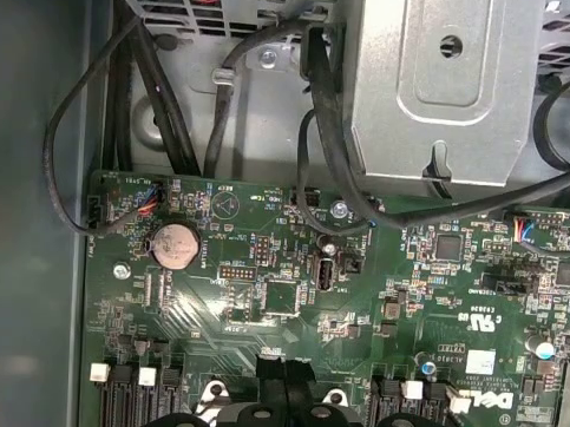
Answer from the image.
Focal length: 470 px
the board at (270, 302) z-depth (centimetres) = 22
more remote of pixel (379, 369) and pixel (380, 149) = pixel (379, 369)
pixel (113, 240)/pixel (141, 0) farther from lens = pixel (113, 240)
camera depth of pixel (210, 195) (centimetres) = 21
pixel (478, 106) z-depth (centimetres) = 13
estimated depth of pixel (196, 367) (centimetres) = 22
